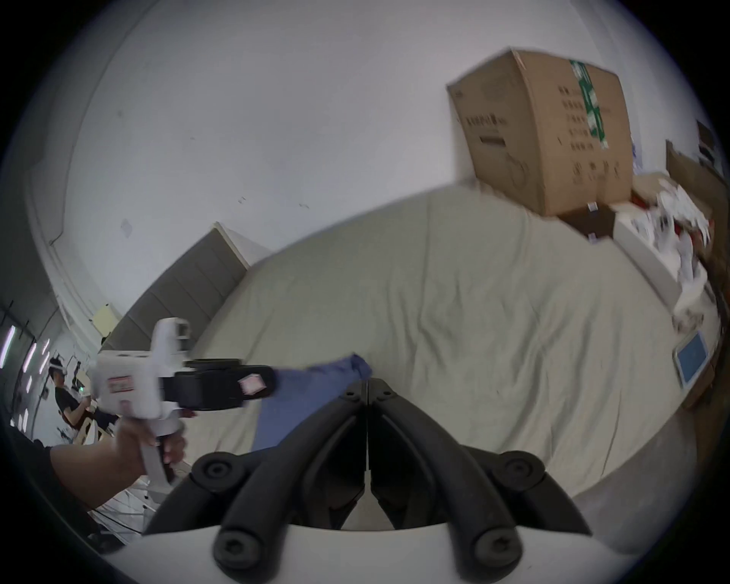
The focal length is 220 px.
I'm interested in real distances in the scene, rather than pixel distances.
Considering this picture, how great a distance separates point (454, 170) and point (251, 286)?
1185mm

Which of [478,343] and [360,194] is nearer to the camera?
[478,343]

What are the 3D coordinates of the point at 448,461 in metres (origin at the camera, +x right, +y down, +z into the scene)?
(0.024, 0.048, 0.046)

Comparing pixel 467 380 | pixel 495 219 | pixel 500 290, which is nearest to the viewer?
pixel 467 380

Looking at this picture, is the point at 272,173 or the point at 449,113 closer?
the point at 449,113

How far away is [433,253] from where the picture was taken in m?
0.56

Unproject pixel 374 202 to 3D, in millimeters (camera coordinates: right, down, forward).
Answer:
(50, -474, 1070)

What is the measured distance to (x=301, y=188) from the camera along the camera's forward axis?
1037 mm

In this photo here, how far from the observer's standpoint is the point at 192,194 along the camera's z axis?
1021 millimetres

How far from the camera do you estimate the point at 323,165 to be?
3.148 ft

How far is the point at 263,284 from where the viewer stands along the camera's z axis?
0.93 m

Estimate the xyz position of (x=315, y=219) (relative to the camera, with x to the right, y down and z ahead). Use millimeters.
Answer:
(-279, -406, 1148)

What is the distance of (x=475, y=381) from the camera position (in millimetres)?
283

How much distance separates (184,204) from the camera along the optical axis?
1057 millimetres

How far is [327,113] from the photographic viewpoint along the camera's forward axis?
0.79 m

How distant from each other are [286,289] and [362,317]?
16.06 inches

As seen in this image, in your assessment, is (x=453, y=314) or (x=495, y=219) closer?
(x=453, y=314)

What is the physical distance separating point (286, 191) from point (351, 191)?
35.8 cm

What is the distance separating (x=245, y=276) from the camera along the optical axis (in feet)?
3.98

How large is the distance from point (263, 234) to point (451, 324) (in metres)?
1.22

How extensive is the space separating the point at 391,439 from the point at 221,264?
137.5cm

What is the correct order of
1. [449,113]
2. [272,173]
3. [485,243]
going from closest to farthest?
[485,243], [449,113], [272,173]

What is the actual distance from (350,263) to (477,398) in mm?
555
